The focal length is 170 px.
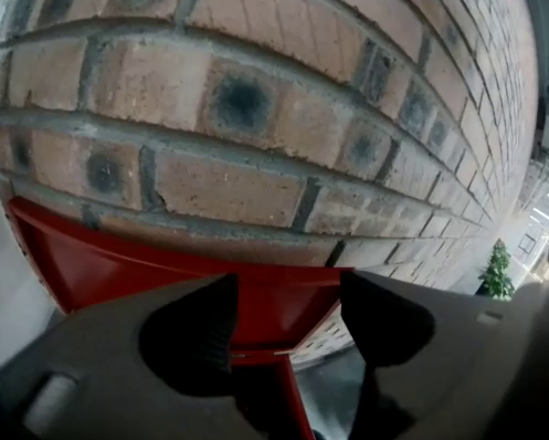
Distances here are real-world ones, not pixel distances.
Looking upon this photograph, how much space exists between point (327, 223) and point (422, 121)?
147 mm

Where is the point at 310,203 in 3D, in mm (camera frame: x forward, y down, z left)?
(139, -13, -31)

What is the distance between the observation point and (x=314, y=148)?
0.11m

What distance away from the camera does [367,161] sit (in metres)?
0.13

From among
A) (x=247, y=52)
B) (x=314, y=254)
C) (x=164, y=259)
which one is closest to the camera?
(x=247, y=52)

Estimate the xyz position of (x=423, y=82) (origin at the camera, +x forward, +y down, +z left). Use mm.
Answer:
(87, -126, -140)

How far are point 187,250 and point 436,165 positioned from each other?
0.30m

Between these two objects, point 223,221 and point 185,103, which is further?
point 223,221

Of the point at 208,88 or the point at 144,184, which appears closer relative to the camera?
the point at 208,88

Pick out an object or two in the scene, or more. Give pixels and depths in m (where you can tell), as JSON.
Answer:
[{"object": "brick wall", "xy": [270, 81], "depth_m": 0.079}, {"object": "fire extinguisher box", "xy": [149, 266]}]

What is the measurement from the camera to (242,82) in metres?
0.08

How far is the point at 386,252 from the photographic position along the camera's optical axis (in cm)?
22.6

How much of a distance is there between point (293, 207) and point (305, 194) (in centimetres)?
1.5

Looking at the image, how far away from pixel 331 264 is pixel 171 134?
0.683 ft

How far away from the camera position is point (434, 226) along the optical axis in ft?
0.78

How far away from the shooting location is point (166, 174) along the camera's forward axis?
101 millimetres

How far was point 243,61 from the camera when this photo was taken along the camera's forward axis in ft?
0.23

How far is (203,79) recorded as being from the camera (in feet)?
0.24
